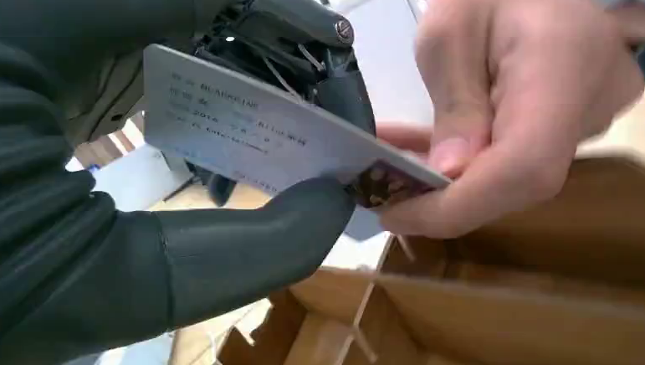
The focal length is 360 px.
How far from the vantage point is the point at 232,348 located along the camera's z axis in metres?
0.221

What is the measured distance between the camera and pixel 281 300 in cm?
24.6

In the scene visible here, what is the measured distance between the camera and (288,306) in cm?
24.9

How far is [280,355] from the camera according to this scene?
242 mm

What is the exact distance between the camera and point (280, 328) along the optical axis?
0.799 feet

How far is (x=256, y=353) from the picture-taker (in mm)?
230

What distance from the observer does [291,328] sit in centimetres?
25.0

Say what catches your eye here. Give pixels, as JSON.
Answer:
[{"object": "card", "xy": [267, 137]}]
